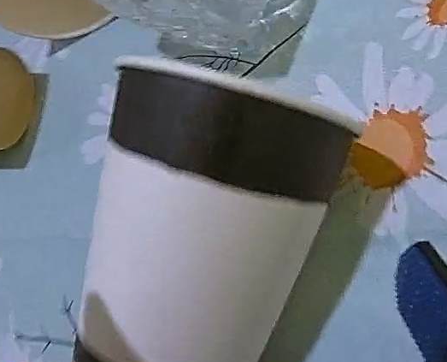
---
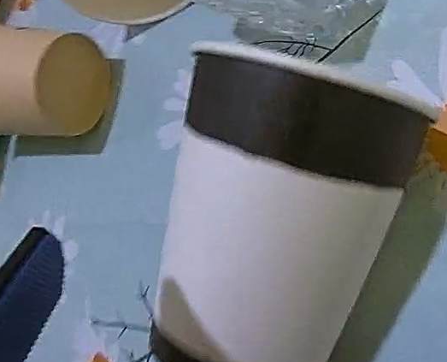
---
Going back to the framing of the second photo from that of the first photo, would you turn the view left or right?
left
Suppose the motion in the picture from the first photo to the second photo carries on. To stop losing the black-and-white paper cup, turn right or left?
right
